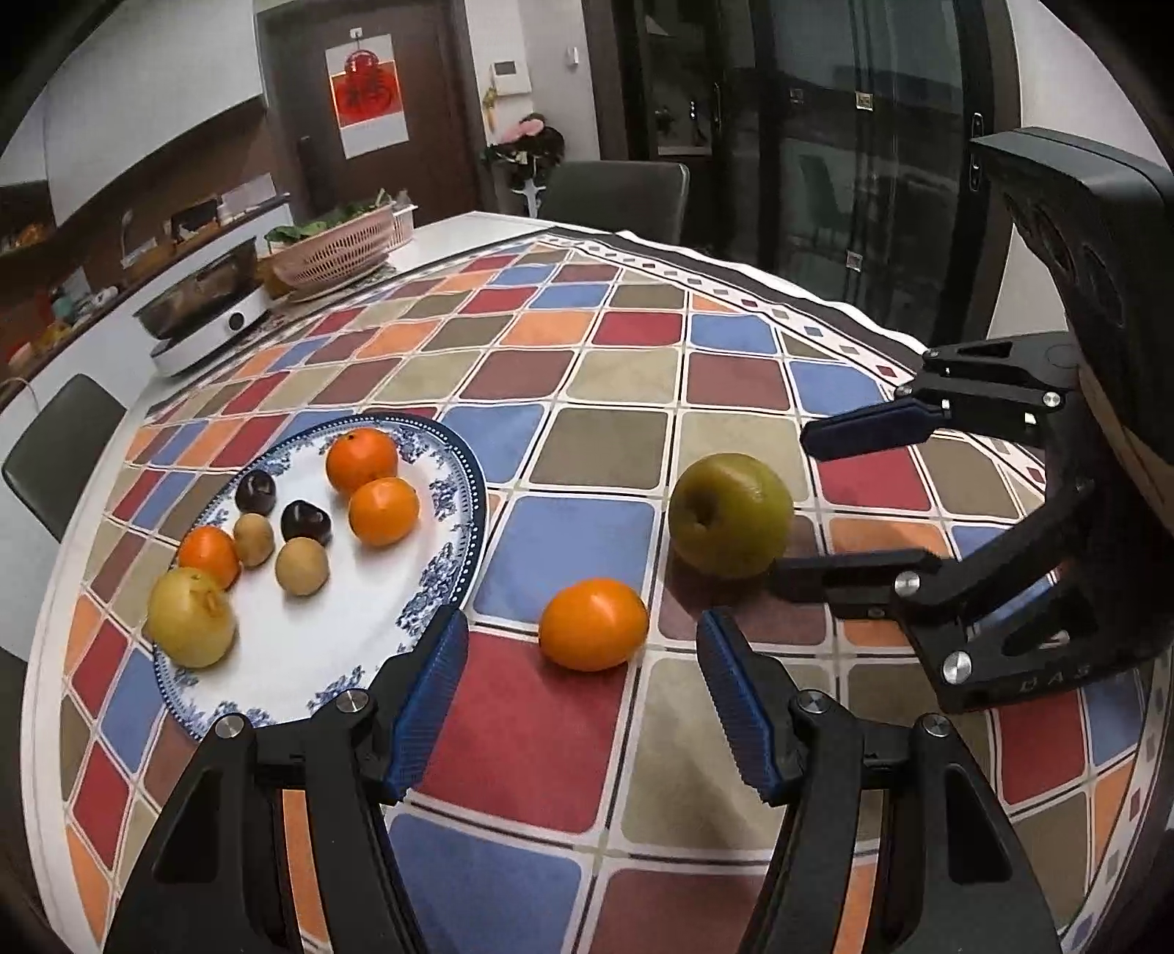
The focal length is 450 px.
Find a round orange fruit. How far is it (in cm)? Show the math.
Position in the image: (593, 624)
Edge pixels: (538, 624), (648, 624)
Span in pixels = 648 - 538 = 110 px
Physical span ≈ 3.7 cm
Depth = focal length · physical span / span in pixels = 450 · 3.7 / 110 = 15.1 cm
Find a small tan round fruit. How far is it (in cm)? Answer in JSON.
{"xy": [303, 568], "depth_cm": 17.6}
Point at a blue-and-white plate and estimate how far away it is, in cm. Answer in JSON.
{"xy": [295, 654], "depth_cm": 16.4}
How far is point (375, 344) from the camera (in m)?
0.390
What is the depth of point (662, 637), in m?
0.162
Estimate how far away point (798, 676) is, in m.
0.142
